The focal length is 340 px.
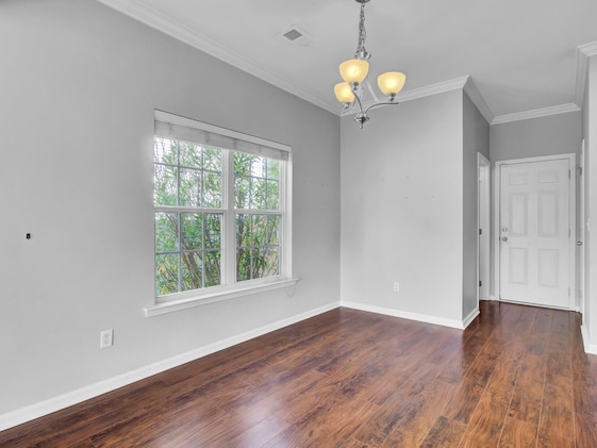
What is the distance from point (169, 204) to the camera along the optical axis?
2.89 meters

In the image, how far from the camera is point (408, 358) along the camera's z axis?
2.98 m

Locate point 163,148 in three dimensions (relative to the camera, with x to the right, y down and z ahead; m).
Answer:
(-1.10, -0.62, 2.85)

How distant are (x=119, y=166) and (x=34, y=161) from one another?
0.49 metres

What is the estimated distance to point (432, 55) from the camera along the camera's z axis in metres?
3.20

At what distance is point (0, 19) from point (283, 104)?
2414mm

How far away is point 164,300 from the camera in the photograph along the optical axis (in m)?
2.84

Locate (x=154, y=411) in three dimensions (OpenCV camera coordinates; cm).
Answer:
(-90, 118, 220)

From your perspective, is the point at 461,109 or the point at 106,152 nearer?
the point at 106,152

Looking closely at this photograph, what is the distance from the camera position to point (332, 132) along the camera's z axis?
15.3 feet

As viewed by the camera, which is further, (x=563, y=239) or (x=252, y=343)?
(x=563, y=239)

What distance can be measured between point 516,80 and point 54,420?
4.99 m

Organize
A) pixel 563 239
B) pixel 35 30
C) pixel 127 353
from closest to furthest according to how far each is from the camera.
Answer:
pixel 35 30
pixel 127 353
pixel 563 239

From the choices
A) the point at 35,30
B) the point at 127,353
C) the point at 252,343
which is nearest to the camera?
the point at 35,30

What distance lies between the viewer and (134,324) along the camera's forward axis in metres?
2.61

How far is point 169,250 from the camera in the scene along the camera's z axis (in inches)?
114

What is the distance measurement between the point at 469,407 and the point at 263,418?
4.35 feet

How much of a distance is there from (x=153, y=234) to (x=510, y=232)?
480cm

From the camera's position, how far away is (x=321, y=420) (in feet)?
6.79

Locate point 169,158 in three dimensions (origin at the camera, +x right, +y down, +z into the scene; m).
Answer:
(-1.06, -0.55, 2.89)

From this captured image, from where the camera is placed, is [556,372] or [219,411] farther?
[556,372]

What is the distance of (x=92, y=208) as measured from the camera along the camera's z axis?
2.38 meters

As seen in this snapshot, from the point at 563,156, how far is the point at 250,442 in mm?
5108
